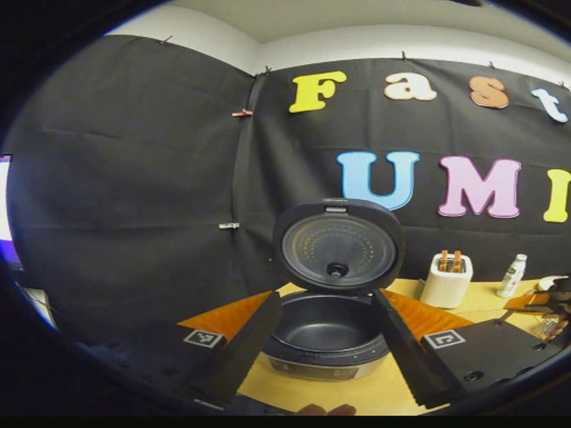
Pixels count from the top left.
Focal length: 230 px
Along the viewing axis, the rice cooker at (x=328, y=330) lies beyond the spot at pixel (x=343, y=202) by 0.07 metres.
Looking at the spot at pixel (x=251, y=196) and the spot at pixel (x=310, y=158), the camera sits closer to the spot at pixel (x=310, y=158).
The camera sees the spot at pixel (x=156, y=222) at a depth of 0.81 metres.
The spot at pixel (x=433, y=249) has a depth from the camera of 0.73 metres.
